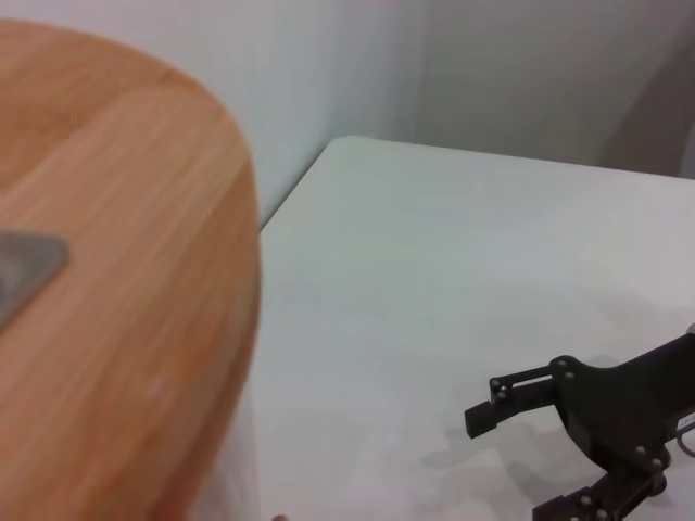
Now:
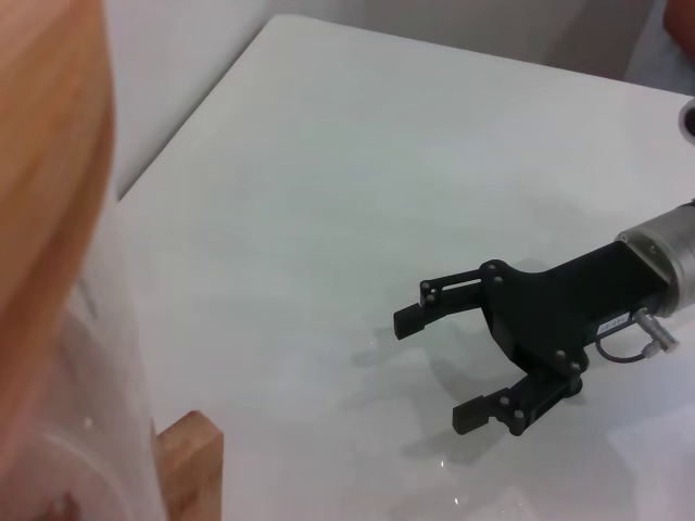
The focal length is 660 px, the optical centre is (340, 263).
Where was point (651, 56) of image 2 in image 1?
out of view
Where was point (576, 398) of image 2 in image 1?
[659, 498]
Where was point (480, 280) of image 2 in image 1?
[551, 376]
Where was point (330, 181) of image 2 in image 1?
[393, 282]
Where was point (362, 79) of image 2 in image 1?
[418, 186]
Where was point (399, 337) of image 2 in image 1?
[471, 435]
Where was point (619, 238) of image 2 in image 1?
[690, 330]
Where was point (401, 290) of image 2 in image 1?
[467, 389]
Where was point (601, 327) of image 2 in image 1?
[680, 421]
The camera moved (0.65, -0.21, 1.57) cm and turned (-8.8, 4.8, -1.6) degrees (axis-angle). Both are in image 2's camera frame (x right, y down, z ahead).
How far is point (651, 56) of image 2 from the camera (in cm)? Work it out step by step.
Same point in image 1: out of view, so can't triangulate
Depth by eye ≈ 101.5 cm
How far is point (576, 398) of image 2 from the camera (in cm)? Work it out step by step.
Same point in image 1: (659, 498)
Lens distortion: small
With the camera's turn undone = (659, 498) rotated by (8.8, -4.8, 1.6) degrees = (577, 390)
Disparity in y = 390 - 398 = -8 px, too small to triangulate
Depth by eye ≈ 41.2 cm
